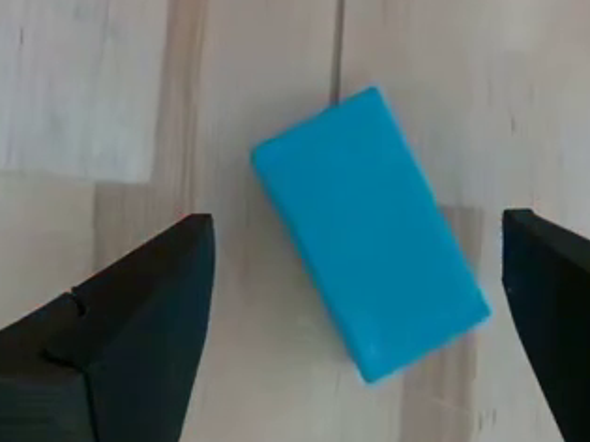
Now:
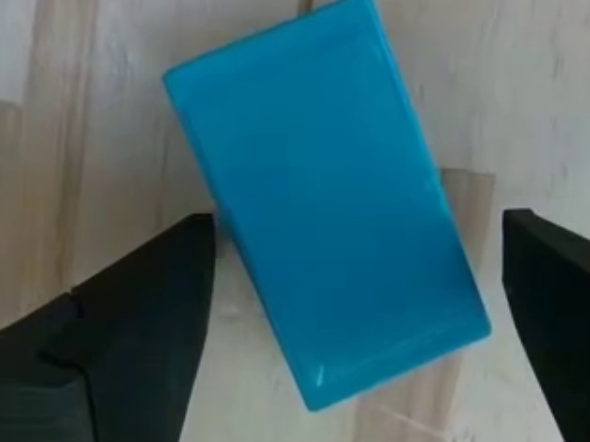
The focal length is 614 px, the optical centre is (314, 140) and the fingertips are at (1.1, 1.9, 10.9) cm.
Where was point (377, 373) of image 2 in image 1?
[414, 350]
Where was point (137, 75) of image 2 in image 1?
[227, 158]
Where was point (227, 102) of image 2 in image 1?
[295, 164]
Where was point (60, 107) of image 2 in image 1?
[176, 184]
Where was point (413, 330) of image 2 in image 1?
[435, 313]
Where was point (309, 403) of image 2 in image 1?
[366, 376]
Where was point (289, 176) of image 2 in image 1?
[340, 212]
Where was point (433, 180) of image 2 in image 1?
[438, 214]
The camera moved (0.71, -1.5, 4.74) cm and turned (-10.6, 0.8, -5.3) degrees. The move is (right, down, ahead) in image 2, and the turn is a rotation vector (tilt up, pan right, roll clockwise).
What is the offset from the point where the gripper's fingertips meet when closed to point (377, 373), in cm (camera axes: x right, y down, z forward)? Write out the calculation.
Same point in image 1: (414, 350)
Lens distortion: small
Without the rotation = (414, 350) rotated by (10.6, -0.8, 5.3) degrees = (387, 237)
Parallax in y = 237 - 373 = -136 px
Pixels from centre = 237 - 140 = 97 px
Depth = (focal length * move down - pixels from centre * move ahead) / parallax = (614 * (-1.5) - 97 * 4.74) / (-136) = (-921 - 459.78) / (-136) = -1380.78 / (-136) = 10.2 cm
Right of the camera = (x - centre x) * depth / focal length = (377 - 314) * 10.2 / 614 = 1.0 cm
Down from the camera = (y - centre y) * depth / focal length = (373 - 140) * 10.2 / 614 = 3.9 cm
Offset = (right, down, depth) - fingertips = (1.0, 3.9, 10.2) - (1.1, 1.9, 10.9) = (-0.1, 2.0, -0.7) cm
Between the fingers? maybe
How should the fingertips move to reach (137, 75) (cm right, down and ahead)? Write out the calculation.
Same point in image 1: (227, 158)
Lens distortion: small
Without the rotation = (227, 158) rotated by (10.6, -0.8, 5.3) degrees = (221, 35)
Parallax in x = 221 - 137 = 84 px
Pixels from centre = 221 - 314 = -93 px
Depth = (focal length * move right - pixels from centre * move ahead) / parallax = (614 * 0.71 - (-93) * 4.74) / 84 = (435.94 - (-440.82)) / 84 = 876.76 / 84 = 10.4 cm
Right of the camera = (x - centre x) * depth / focal length = (137 - 314) * 10.4 / 614 = -3.0 cm
Down from the camera = (y - centre y) * depth / focal length = (75 - 140) * 10.4 / 614 = -1.1 cm
Offset = (right, down, depth) - fingertips = (-3.0, -1.1, 10.4) - (1.1, 1.9, 10.9) = (-4.1, -3.0, -0.5) cm
Between the fingers? no
